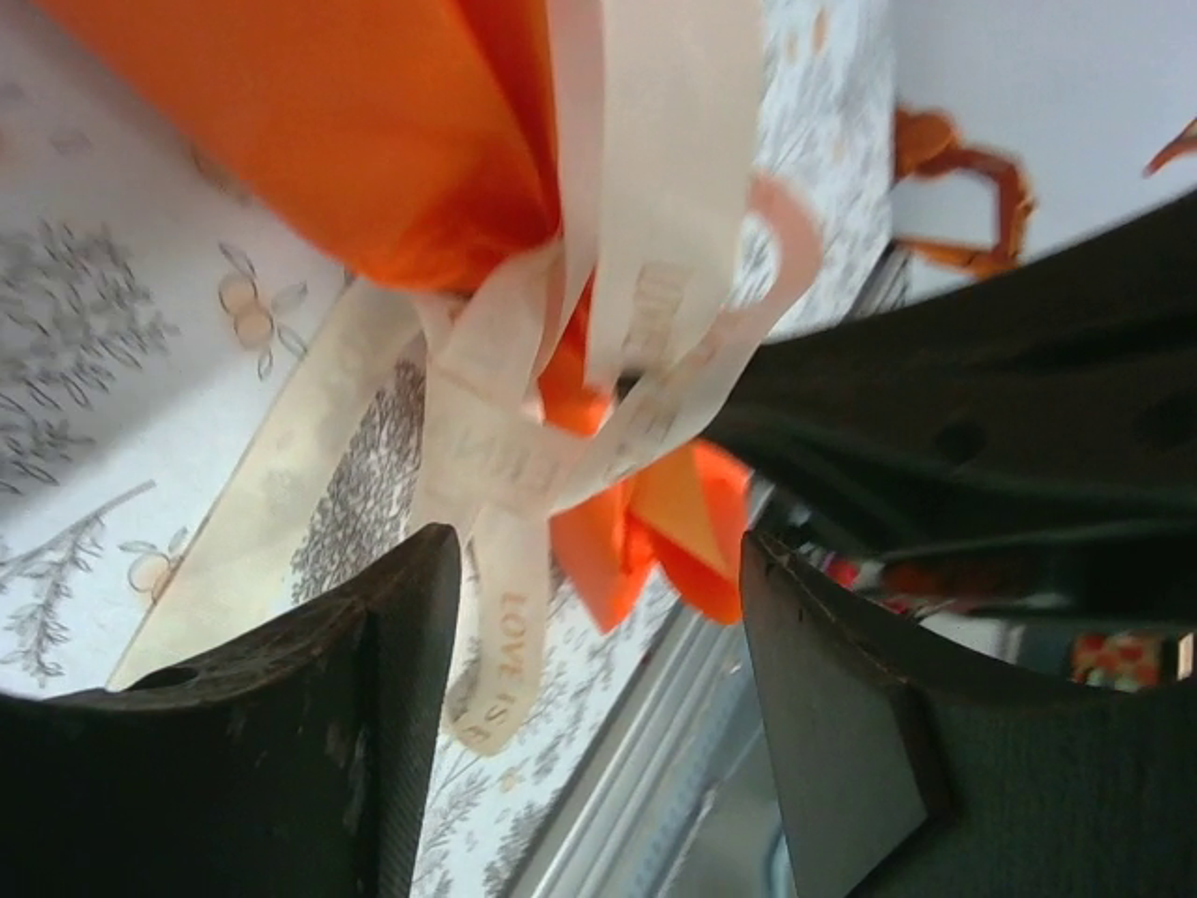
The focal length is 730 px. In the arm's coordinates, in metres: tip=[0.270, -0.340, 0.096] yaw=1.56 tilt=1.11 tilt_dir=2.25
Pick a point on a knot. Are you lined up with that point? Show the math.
Knot: pixel (504, 440)
Spot straight below the gripper: (336, 477)
Offset right in the picture ≈ 0.017 m
Offset up in the picture ≈ 0.012 m
Picture right, in the arm's axes = (cos(yaw), sin(yaw)) = (cos(1.56), sin(1.56)) = (0.011, 1.000)
Picture up, in the arm's axes = (-sin(yaw), cos(yaw)) = (-1.000, 0.011)
Move = offset right × picture right + offset up × picture up = 0.017 × (0.011, 1.000) + 0.012 × (-1.000, 0.011) = (-0.012, 0.017) m
New position = tip + move = (0.270, -0.340) + (-0.012, 0.017) = (0.258, -0.323) m
Length of the move = √((-0.012)² + 0.017²) = 0.021 m
Lined up (within 0.02 m)? 0.021 ≥ 0.02, so no
